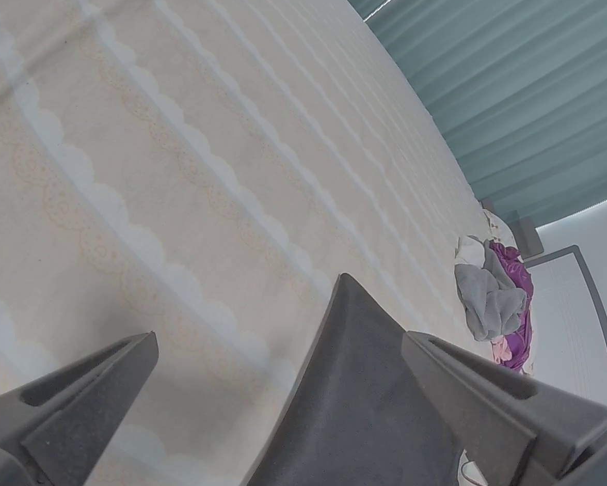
(1) I want to know how far the spot at pixel (166, 360) is from the camera. Measure in centimeters. Round it.
Solution: 12
(2) Compute the depth of the spot at pixel (336, 339) in camera coordinates. Measure in centimeters. Round it.
Solution: 19
(3) Length of the straight line joining the spot at pixel (185, 216) and the spot at pixel (207, 5) (centimeters)? Round it.
Solution: 25
(4) Who is nearer to the camera, the spot at pixel (185, 216) or the spot at pixel (207, 5)?
Solution: spot at pixel (185, 216)
(5) At what distance from the camera does the spot at pixel (308, 453) appear (centimeters)? Round it.
Solution: 14
(6) checking depth order, the spot at pixel (99, 261) or the spot at pixel (475, 20) nearer the camera?
Solution: spot at pixel (99, 261)
(7) Calculate the distance from the spot at pixel (308, 453) to the spot at pixel (99, 261). Measure in centimeters. Round it.
Solution: 16
